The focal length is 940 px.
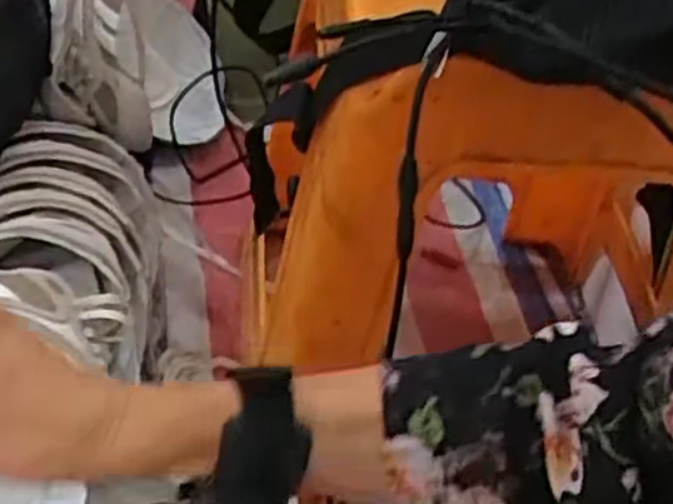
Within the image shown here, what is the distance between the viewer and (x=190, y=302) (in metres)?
0.948

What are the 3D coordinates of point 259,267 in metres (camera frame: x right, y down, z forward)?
(-0.068, 0.013, 0.829)

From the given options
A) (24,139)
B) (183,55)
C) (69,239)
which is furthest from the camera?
(183,55)

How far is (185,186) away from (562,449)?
73.6 centimetres

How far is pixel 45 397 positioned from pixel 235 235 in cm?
70.0

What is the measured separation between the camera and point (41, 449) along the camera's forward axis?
0.352m

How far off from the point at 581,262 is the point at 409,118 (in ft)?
1.868

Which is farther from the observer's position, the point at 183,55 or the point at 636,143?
the point at 183,55

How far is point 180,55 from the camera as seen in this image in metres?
1.092

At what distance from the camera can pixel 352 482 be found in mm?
387

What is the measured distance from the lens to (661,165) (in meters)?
0.575

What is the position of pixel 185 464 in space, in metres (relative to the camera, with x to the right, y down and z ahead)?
(-0.059, 0.083, 0.373)

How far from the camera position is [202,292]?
36.78 inches

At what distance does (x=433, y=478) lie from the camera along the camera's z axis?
1.258ft

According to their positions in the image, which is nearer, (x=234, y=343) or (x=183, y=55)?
(x=234, y=343)

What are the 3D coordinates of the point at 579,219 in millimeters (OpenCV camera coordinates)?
(274, -37, 1059)

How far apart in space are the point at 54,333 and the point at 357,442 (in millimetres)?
395

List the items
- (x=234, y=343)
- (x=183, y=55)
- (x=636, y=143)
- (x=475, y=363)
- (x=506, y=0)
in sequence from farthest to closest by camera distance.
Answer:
1. (x=183, y=55)
2. (x=234, y=343)
3. (x=636, y=143)
4. (x=506, y=0)
5. (x=475, y=363)

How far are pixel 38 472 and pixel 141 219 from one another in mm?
521

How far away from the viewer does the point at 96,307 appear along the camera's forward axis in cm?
73.1

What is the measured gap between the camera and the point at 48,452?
0.353m

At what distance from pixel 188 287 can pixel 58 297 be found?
0.782 feet

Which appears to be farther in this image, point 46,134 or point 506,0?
point 46,134
